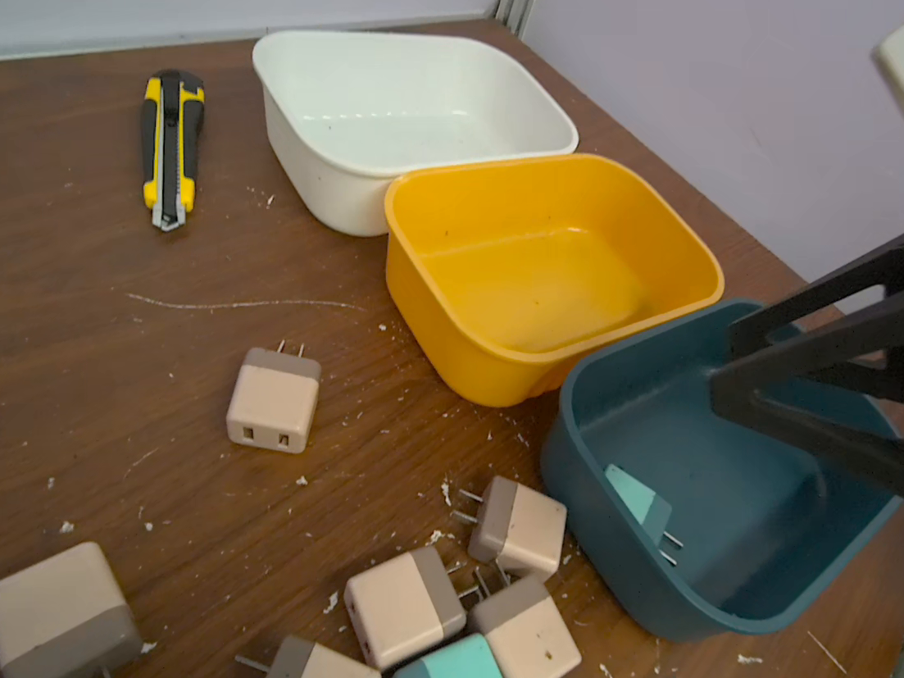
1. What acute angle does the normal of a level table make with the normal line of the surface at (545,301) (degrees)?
1 deg
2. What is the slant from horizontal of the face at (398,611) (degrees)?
2 deg
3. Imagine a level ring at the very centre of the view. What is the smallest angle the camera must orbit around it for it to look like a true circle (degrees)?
44 deg
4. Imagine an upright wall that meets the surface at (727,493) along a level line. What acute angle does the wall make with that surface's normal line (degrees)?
1 deg
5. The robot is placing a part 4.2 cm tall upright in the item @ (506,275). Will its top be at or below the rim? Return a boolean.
true
